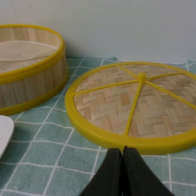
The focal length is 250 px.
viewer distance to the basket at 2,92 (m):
0.406
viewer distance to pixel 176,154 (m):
0.321
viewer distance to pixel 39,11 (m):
0.562
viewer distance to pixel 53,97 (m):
0.453
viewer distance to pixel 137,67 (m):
0.491
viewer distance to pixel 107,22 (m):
0.546
